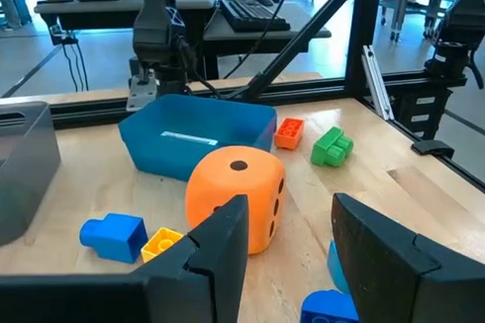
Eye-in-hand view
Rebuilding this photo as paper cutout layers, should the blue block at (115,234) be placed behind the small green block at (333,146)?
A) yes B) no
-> B
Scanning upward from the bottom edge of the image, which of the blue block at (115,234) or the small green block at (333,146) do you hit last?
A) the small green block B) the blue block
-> A
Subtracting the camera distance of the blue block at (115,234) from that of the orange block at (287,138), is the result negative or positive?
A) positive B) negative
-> A
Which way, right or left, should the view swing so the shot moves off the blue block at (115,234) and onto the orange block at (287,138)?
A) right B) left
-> A
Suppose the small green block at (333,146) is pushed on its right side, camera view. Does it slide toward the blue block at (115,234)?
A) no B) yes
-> B
